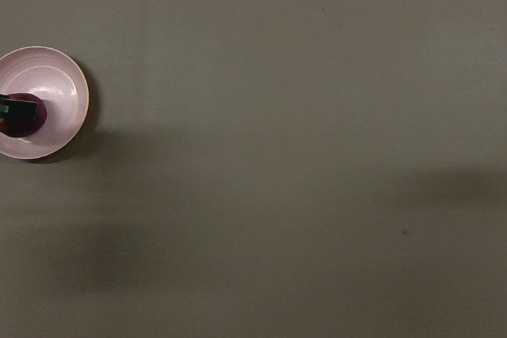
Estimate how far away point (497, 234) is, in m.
0.852
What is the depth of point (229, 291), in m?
0.830
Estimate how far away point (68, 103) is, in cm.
86.1
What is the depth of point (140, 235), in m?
0.844
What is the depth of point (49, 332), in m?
0.813
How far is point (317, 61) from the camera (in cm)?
88.7
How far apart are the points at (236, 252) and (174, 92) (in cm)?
31.1
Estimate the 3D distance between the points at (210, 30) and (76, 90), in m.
0.262
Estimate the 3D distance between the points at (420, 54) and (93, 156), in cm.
62.1
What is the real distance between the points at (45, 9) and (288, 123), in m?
0.503
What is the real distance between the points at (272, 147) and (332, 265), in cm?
23.3
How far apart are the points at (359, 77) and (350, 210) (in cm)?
24.1
